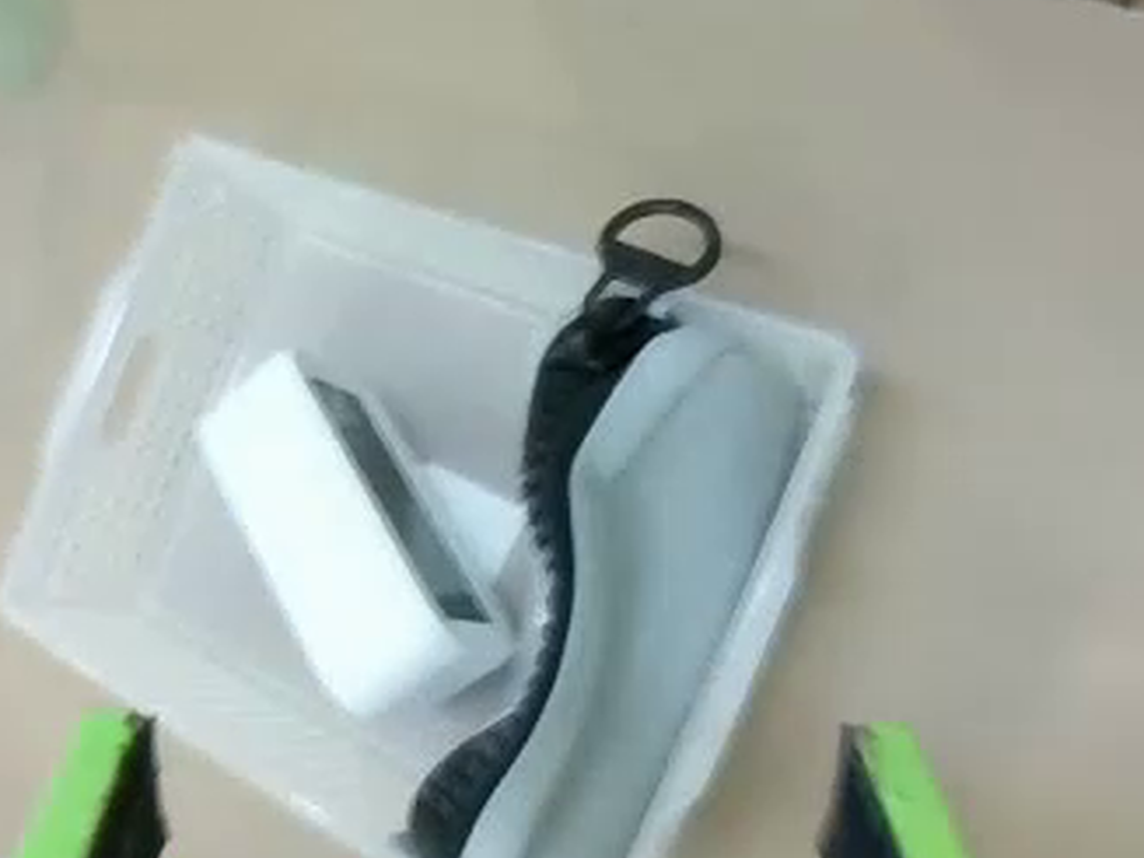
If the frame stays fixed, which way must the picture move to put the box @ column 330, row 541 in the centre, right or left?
right
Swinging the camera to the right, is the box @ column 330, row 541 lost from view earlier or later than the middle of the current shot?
earlier
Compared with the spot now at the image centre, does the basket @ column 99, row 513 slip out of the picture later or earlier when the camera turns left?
later
